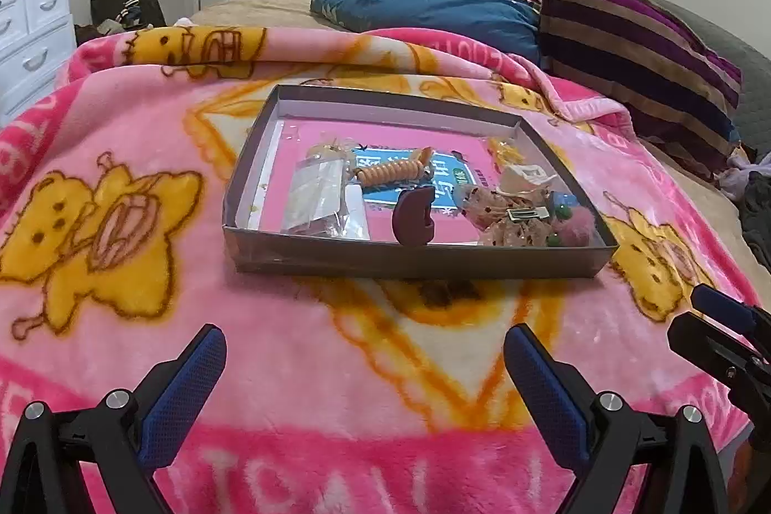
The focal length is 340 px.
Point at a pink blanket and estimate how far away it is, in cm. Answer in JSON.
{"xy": [86, 326], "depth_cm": 15.9}
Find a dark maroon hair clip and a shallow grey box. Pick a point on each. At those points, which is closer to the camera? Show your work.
Dark maroon hair clip: pixel (412, 221), depth ≈ 17.9 cm
Shallow grey box: pixel (419, 266), depth ≈ 21.2 cm
Compare the depths: 17.9 < 21.2
Closer to the camera: dark maroon hair clip
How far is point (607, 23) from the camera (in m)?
0.439
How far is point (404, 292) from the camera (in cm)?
22.1
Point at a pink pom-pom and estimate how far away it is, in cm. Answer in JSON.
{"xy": [580, 226], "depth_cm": 22.7}
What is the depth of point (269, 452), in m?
0.137
